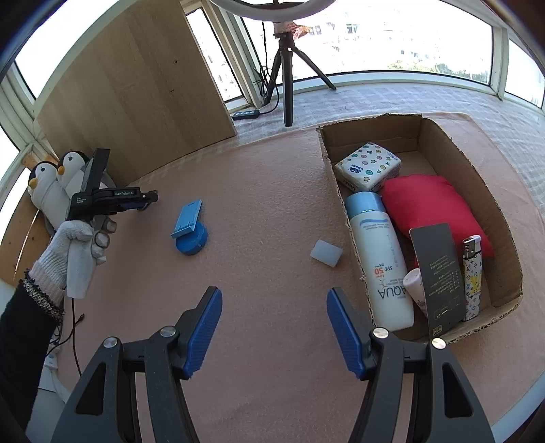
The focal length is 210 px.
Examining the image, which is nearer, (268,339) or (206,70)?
(268,339)

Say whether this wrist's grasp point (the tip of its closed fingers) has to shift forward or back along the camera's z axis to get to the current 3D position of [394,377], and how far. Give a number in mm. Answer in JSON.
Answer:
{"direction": "back", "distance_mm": 82}

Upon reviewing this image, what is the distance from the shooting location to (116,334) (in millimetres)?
249

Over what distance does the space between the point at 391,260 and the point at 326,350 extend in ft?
0.339

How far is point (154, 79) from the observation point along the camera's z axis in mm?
282

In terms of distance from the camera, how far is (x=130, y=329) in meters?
0.247

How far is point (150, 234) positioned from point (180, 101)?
27.2 cm

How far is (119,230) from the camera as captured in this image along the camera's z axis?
37.6 centimetres

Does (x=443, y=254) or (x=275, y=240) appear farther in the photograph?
(x=275, y=240)

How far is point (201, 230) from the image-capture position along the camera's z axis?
278 millimetres

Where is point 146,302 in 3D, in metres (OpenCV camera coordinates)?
(-0.189, 0.098, 0.262)

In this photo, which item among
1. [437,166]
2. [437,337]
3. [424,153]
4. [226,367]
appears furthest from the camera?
[424,153]

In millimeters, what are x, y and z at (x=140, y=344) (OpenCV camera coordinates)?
(-56, 45, 67)

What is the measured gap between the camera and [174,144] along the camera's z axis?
1.328 ft

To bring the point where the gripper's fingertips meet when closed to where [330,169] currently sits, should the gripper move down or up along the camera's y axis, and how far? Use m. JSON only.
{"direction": "up", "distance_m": 0.103}

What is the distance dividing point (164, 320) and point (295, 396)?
0.190 m

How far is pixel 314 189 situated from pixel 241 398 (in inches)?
10.51

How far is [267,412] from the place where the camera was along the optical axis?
155 millimetres

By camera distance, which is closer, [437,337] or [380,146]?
[437,337]

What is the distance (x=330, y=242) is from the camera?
22.9 centimetres

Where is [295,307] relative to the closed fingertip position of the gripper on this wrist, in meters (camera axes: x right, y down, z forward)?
(0.021, 0.036, 0.076)

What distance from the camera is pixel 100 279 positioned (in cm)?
32.4

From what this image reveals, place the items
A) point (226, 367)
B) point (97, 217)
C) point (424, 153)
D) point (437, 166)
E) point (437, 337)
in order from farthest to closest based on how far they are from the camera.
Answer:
point (97, 217) > point (424, 153) > point (437, 166) > point (226, 367) > point (437, 337)

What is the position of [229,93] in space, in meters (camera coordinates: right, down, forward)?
(-0.117, -0.378, 0.455)

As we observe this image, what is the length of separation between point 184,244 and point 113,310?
0.200m

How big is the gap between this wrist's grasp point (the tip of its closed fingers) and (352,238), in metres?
0.075

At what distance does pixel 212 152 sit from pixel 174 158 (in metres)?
0.111
